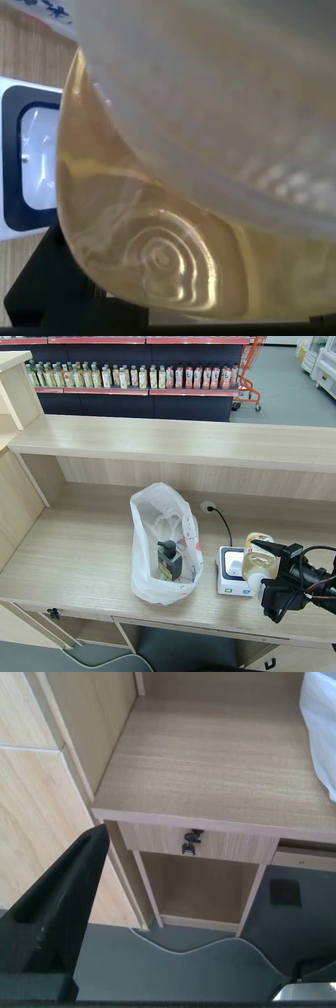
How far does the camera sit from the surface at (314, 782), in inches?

Around 20.5 in.

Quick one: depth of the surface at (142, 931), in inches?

Around 44.2 in.

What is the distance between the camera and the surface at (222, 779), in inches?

Around 21.1 in.

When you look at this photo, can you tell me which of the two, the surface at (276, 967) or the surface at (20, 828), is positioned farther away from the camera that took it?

The surface at (276, 967).

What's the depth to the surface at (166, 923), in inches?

Around 43.9 in.

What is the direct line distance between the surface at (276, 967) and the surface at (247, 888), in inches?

Around 15.2 in.

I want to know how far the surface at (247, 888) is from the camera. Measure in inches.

Around 32.1 in.

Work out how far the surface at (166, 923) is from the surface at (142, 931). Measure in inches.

Around 3.6 in.

